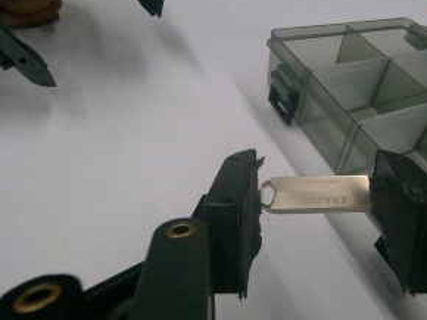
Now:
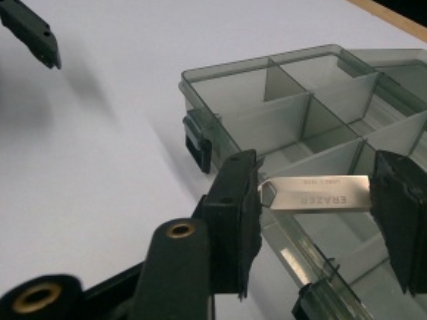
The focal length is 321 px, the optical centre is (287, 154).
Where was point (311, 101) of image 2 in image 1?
[389, 66]
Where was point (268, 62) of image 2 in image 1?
[347, 29]
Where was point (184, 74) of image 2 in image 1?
[274, 32]
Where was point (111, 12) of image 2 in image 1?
out of view
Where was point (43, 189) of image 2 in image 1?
[148, 124]
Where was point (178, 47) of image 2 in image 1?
[250, 13]
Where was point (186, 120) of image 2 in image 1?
[275, 73]
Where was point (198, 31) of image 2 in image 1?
[266, 0]
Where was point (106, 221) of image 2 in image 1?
[204, 155]
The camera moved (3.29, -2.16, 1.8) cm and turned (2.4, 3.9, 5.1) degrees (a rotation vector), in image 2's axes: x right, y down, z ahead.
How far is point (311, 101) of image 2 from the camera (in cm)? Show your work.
Same point in image 1: (389, 66)
Lens distortion: small
Corrected for the turn = (389, 66) rotated by (-2.4, -3.9, -5.1) degrees = (357, 74)
Parallax in x = 357 - 311 = 46 px
Pixels from centre = 357 - 287 = 70 px
Depth = (focal length · move right - pixels from centre · move ahead) / parallax = (321 · 3.29 - 70 · 1.8) / 46 = (1056.09 - 126) / 46 = 930.09 / 46 = 20.2 cm
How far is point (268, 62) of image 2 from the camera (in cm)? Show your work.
Same point in image 1: (347, 29)
Lens distortion: small
Corrected for the turn = (347, 29) rotated by (-2.4, -3.9, -5.1) degrees = (313, 42)
Parallax in x = 313 - 268 = 45 px
Pixels from centre = 313 - 287 = 26 px
Depth = (focal length · move right - pixels from centre · move ahead) / parallax = (321 · 3.29 - 26 · 1.8) / 45 = (1056.09 - 46.8) / 45 = 1009.29 / 45 = 22.4 cm
